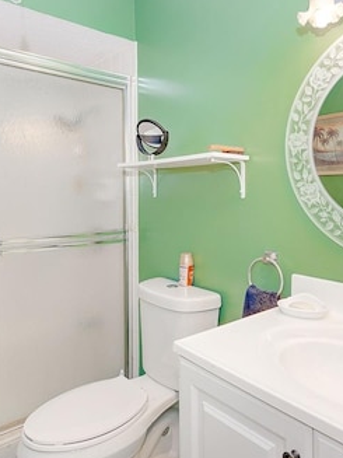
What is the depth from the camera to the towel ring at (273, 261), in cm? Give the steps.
Edge pixels: (276, 253), (276, 292)
True size across the view ≈ 15.0 cm
Size in pixels = 292 - 253 = 39 px
Focal length ≈ 360 px
Distance from the camera = focal length · true size / size in pixels = 360 · 15.0 / 39 = 138.5 cm
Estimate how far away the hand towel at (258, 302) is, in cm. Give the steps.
Edge pixels: (244, 299), (279, 299)
True size across the view ≈ 13.4 cm
Size in pixels = 279 - 244 = 35 px
Distance from the camera = focal length · true size / size in pixels = 360 · 13.4 / 35 = 137.8 cm
